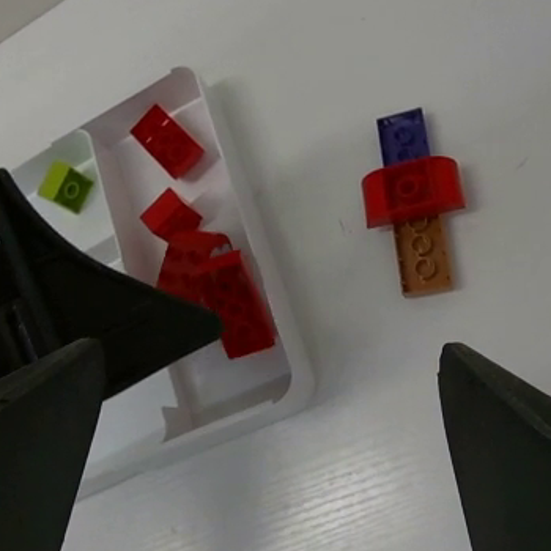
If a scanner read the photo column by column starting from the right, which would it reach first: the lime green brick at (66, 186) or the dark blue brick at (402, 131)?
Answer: the dark blue brick
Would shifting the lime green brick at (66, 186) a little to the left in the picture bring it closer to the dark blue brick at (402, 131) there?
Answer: no
